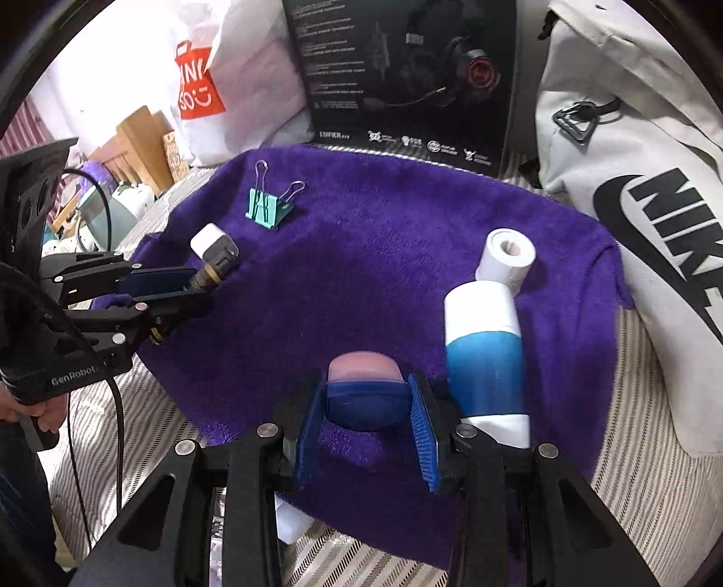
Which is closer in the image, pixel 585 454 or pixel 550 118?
pixel 585 454

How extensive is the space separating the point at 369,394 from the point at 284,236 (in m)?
0.145

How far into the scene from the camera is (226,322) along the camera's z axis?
0.167 metres

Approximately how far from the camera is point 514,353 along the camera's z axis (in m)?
0.101

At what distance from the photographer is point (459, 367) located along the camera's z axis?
0.109 meters

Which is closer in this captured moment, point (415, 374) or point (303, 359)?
point (415, 374)

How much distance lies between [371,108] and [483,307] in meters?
0.222

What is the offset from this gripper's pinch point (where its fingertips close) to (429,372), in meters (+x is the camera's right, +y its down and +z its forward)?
(0.030, -0.003, 0.007)

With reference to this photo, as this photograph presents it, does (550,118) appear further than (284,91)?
No

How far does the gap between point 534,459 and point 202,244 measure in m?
0.226

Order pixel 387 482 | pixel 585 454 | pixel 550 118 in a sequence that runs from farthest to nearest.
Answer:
pixel 550 118 → pixel 387 482 → pixel 585 454

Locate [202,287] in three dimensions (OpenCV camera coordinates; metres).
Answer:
(-0.106, -0.013, 0.156)

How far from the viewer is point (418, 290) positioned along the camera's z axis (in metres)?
0.162

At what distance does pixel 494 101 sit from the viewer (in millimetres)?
157

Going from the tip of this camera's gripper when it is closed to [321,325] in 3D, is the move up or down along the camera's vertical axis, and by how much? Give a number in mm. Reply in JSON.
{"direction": "up", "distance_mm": 26}

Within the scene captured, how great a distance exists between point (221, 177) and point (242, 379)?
0.197 meters

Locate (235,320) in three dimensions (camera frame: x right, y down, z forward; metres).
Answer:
(-0.087, 0.009, 0.167)

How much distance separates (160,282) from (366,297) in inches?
5.46

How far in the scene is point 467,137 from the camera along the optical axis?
0.199 metres

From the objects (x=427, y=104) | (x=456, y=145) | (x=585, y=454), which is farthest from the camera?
(x=456, y=145)

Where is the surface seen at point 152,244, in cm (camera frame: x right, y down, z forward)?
(-18.5, -5.4, 18.1)

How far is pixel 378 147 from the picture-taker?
0.834 feet

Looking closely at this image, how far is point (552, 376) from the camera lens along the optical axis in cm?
12.2

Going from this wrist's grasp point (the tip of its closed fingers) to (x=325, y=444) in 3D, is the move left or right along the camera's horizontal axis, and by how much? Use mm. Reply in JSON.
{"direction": "left", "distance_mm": 22}

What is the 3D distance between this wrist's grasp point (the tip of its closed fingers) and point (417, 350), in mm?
32

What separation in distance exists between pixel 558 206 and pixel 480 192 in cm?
5.5

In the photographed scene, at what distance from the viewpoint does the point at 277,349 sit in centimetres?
15.4
